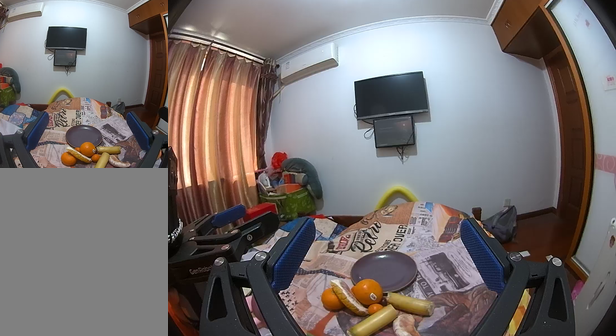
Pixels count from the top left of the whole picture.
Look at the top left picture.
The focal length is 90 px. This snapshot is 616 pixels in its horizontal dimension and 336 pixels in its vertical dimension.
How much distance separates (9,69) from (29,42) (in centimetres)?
64.1

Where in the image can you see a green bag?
(6, 95)

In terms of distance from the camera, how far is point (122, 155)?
299mm

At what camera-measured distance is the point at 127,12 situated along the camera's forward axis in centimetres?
166.2

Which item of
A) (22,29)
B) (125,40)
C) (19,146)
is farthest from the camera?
(125,40)

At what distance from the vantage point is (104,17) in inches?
63.66

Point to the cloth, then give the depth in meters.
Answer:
(71, 116), 0.717 meters

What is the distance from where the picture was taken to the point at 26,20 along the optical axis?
131.8 cm

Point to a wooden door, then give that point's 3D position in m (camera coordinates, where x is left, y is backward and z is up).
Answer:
[156, 74], at (-1.747, -1.739, 0.251)

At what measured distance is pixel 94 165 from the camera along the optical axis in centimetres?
25.6

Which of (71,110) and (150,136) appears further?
(71,110)

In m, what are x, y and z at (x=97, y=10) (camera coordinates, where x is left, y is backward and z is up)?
(-0.276, -1.556, 1.626)

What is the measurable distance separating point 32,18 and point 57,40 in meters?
0.823

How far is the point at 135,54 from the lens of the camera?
1.917m

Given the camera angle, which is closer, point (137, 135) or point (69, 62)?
point (137, 135)

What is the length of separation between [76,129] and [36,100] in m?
1.457

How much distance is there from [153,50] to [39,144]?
269.9 centimetres

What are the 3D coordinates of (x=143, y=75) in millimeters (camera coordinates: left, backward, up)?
(-1543, -2072, 237)

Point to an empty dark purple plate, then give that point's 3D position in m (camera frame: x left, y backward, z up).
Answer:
(83, 135), at (0.003, -0.459, -0.283)

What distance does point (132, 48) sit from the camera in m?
1.872

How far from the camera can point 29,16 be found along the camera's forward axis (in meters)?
1.293
